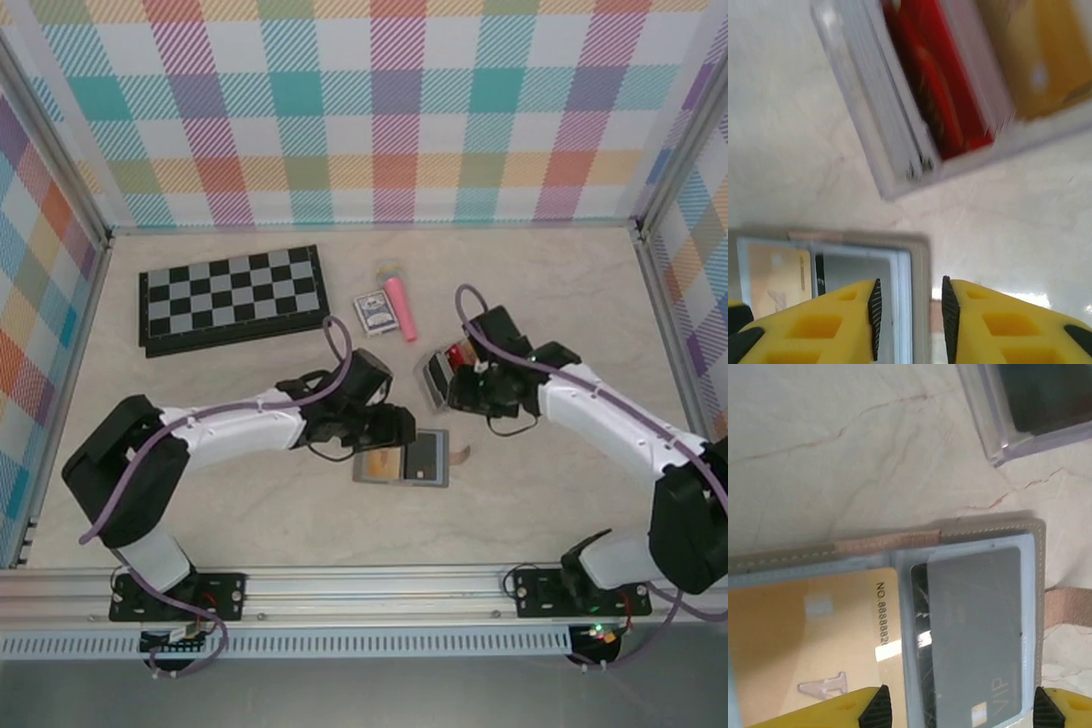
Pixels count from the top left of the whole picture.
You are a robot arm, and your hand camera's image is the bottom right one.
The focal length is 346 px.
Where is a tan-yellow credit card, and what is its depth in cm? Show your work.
Position in the image: (799, 636)
Edge pixels: (736, 691), (901, 668)
Size in pixels = sqrt((901 - 736)^2 + (691 - 668)^2) = 167 px
True size ≈ 5.3 cm
Distance from the camera = focal length * true size / size in pixels = 346 * 5.3 / 167 = 11.0 cm
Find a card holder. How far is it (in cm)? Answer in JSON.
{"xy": [986, 535], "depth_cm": 15.7}
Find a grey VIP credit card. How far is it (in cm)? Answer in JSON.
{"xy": [973, 636], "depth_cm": 14.8}
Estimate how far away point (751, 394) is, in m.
0.10
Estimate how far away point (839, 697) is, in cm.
8.1
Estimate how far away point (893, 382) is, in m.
0.12
